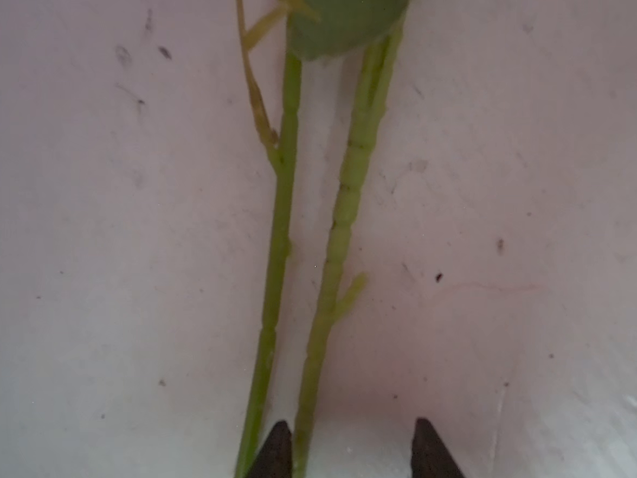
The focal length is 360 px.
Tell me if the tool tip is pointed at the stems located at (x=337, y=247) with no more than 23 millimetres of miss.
no
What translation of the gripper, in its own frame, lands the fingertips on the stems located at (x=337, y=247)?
1 millimetre to the left / 38 millimetres up / 28 millimetres forward
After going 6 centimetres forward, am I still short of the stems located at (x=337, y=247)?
no
